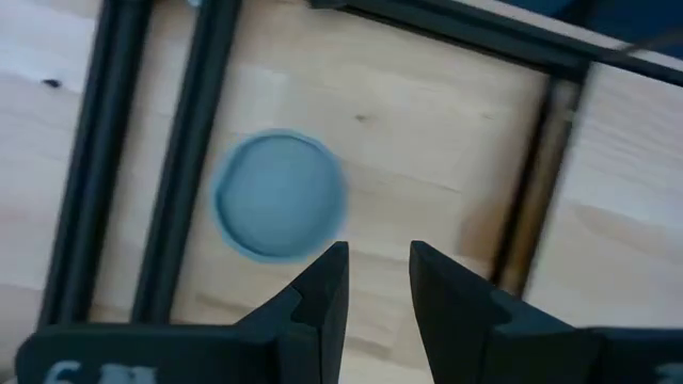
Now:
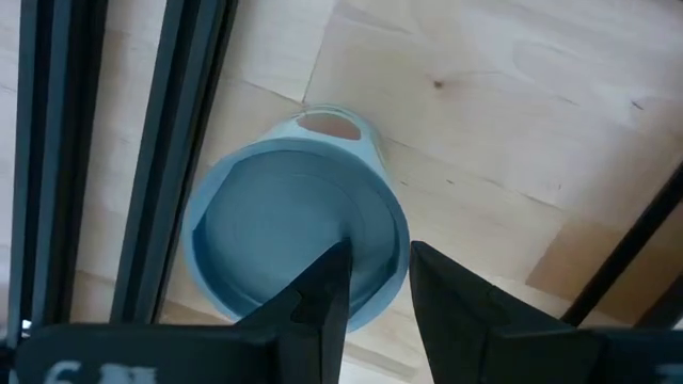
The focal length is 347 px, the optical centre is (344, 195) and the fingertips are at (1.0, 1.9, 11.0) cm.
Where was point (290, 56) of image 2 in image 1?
[260, 110]
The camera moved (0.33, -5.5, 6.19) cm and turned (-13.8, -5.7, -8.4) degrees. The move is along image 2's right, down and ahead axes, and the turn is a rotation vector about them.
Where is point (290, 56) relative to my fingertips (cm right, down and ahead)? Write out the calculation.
Same point in image 1: (260, 110)
Lens distortion: small
Corrected for the turn = (260, 110) rotated by (13.8, 5.7, 8.4) degrees = (310, 6)
Parallax in y = 6 − 56 = -50 px
Pixels from centre = 6 − 195 = -189 px
Depth = (focal length × move down − pixels from centre × move ahead) ÷ parallax = (347 × (-5.5) − (-189) × 6.19) ÷ (-50) = (-1908.5 − (-1169.91)) ÷ (-50) = -738.59 ÷ (-50) = 14.8 cm
Right of the camera = (x − centre x) × depth ÷ focal length = (290 − 344) × 14.8 ÷ 347 = -2.3 cm
Down from the camera = (y − centre y) × depth ÷ focal length = (56 − 195) × 14.8 ÷ 347 = -5.9 cm
From the fingertips = (right, down, depth) − fingertips = (-2.3, -5.9, 14.8) − (1.0, 1.9, 11.0) = (-3.3, -7.8, 3.8) cm
Is that point where the fingertips would close? no
